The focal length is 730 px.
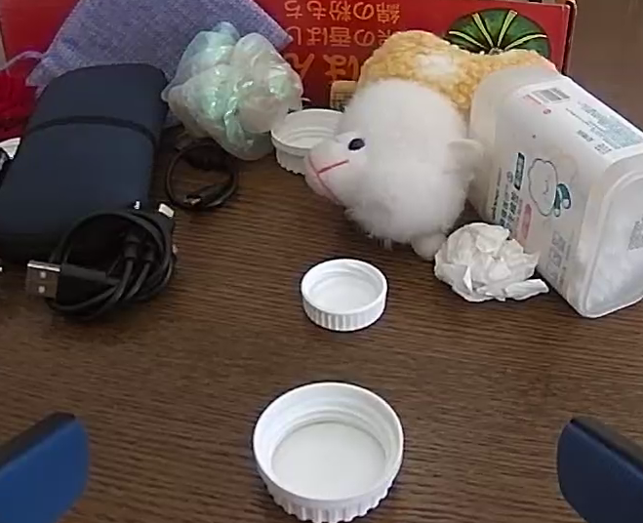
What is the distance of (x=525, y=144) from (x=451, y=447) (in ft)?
0.37

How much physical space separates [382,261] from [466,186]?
45 mm

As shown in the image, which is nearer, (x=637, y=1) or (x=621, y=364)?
(x=621, y=364)

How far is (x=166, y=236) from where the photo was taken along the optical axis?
267 mm

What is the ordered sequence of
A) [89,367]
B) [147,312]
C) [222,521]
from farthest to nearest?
1. [147,312]
2. [89,367]
3. [222,521]

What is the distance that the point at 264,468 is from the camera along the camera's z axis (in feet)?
0.61

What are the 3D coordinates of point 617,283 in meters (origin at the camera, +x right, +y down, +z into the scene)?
(0.107, 0.008, 0.247)

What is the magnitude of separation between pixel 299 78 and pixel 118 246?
13.0 centimetres

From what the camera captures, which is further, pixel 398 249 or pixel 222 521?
pixel 398 249

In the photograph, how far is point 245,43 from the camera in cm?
33.3

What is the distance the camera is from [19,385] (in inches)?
9.29

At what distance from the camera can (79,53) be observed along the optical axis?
387 millimetres

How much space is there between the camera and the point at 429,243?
0.28m

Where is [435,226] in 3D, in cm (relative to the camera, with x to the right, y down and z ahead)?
(4.3, -1.3, 27.1)

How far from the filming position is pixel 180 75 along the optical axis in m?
0.34

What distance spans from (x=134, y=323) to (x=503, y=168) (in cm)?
15.0

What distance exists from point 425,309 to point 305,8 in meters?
0.18

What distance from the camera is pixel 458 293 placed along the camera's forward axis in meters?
0.27

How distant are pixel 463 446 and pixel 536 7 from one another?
0.751 ft

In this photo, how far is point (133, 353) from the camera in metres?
0.25

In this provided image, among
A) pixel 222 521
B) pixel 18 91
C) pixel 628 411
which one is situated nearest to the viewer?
pixel 222 521

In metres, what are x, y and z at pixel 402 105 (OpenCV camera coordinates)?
(0.033, -0.062, 0.287)

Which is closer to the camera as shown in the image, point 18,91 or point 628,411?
point 628,411
